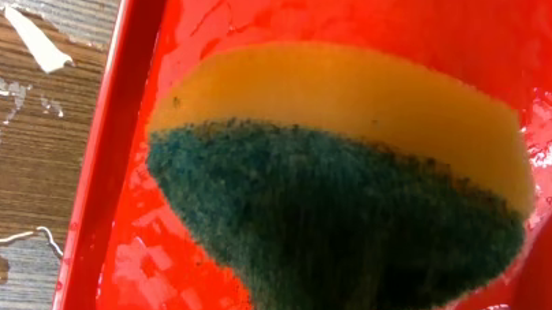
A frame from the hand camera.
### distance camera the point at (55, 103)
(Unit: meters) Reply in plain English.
Somewhere near 0.182 metres.

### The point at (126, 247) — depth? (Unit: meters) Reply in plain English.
The camera is 0.194 metres from the point at (126, 247).

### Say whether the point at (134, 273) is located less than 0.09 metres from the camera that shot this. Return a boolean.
false

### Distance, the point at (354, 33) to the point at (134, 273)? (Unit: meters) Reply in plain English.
About 0.140 metres.

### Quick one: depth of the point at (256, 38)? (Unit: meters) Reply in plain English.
Depth: 0.183 metres.

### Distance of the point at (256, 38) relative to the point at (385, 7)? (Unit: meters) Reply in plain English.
Close to 0.058 metres.

